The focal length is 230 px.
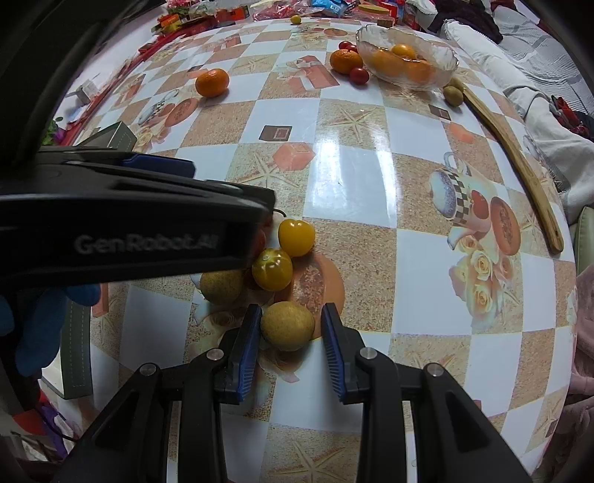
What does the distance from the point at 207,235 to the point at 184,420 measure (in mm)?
52

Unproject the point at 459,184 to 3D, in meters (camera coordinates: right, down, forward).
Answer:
(0.137, -0.056, 0.142)

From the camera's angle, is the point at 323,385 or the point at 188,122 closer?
the point at 323,385

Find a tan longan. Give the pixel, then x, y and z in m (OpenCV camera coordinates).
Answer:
(287, 326), at (-0.002, 0.036, 0.107)

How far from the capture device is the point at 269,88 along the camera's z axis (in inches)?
7.81

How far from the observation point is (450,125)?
163 mm

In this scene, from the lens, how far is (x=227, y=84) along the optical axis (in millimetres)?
196

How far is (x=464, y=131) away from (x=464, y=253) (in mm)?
143

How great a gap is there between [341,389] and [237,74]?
32.3cm

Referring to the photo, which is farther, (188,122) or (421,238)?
(188,122)

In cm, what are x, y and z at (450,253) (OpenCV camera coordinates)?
(10.9, 0.0, 12.8)

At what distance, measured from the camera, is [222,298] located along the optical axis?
124 mm

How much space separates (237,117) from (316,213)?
0.131m

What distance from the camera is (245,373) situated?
0.224ft

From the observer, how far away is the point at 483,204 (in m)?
0.135

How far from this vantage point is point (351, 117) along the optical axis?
172 mm

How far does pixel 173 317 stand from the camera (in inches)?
5.41

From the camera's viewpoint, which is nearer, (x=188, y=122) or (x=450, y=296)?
(x=450, y=296)
